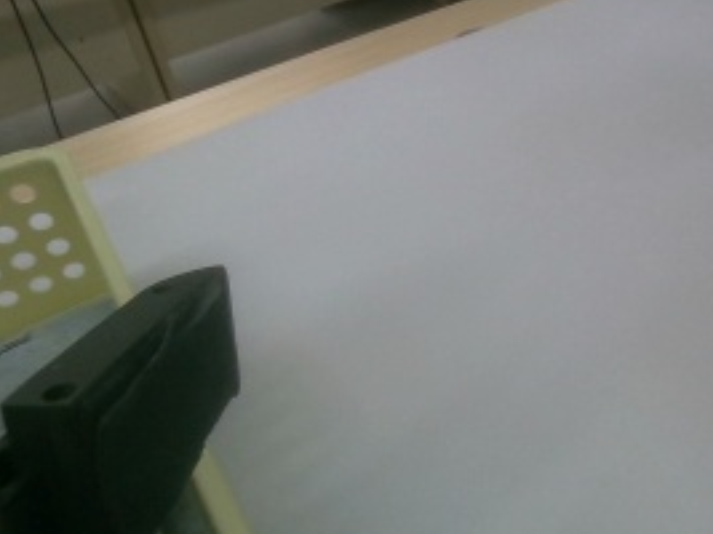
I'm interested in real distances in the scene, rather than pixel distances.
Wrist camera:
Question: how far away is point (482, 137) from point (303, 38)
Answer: approximately 164 centimetres

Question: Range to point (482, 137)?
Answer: approximately 39 centimetres

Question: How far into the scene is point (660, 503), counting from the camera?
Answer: approximately 21 centimetres

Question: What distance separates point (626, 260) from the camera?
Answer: approximately 29 centimetres

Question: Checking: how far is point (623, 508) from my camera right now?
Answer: approximately 21 centimetres

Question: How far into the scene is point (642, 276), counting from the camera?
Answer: approximately 28 centimetres

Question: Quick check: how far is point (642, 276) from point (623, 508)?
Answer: approximately 12 centimetres

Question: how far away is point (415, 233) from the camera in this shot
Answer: approximately 33 centimetres

